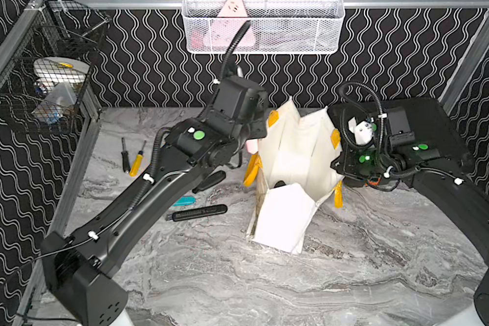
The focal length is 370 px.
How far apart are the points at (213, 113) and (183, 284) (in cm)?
49.9
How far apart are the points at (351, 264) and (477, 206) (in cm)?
44.8
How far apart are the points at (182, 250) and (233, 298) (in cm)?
17.7
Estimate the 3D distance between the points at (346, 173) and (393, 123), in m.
0.148
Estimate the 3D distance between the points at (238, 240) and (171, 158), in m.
0.497
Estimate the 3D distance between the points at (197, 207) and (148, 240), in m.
0.151
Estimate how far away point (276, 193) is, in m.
0.764
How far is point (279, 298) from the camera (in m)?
0.849
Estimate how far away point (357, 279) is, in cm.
88.0
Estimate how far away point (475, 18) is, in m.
1.005
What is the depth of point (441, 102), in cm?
123.1
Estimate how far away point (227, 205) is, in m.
1.000
